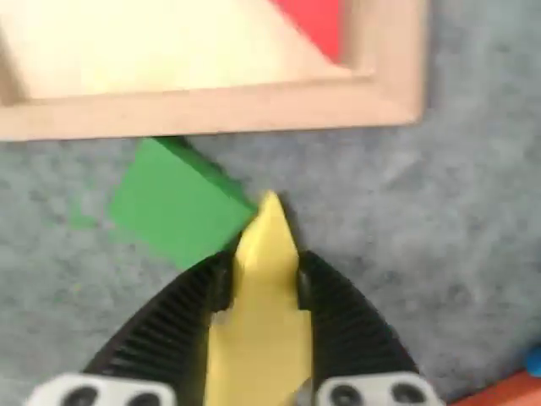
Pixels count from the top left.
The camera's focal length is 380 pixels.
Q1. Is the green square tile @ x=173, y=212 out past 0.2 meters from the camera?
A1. No.

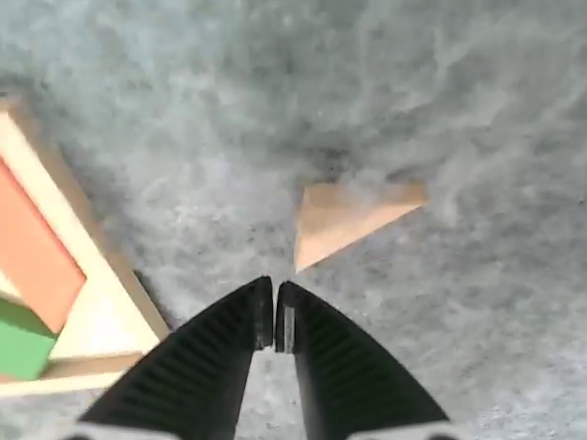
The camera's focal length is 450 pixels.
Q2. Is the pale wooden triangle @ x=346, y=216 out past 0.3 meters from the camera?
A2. No.

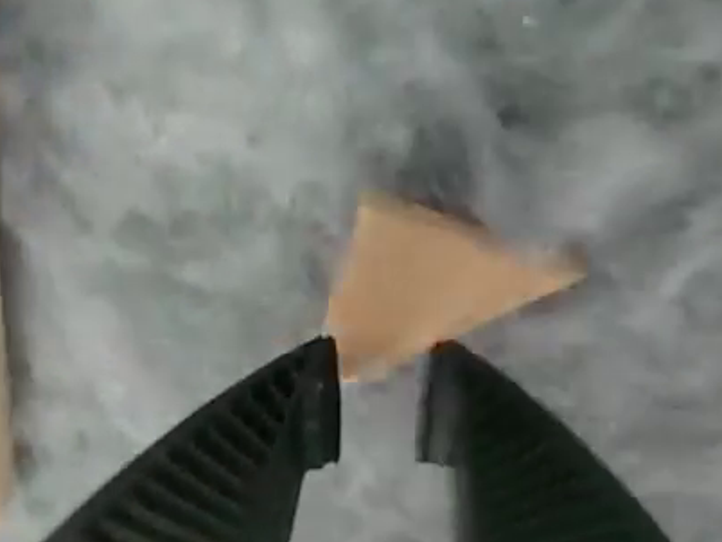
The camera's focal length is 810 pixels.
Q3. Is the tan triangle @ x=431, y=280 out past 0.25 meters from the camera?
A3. No.

